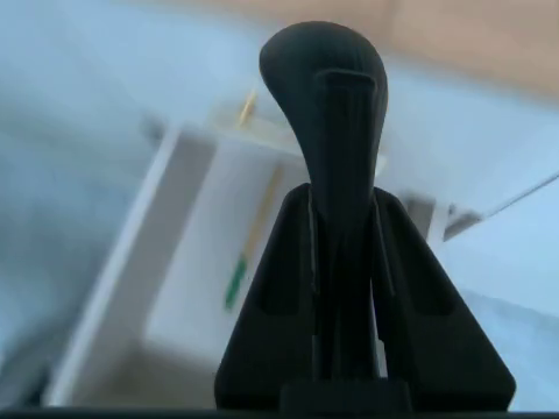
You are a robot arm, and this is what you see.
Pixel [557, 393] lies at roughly 29 in from the camera.
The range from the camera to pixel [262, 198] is 22 in.
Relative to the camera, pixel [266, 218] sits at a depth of 22 in.
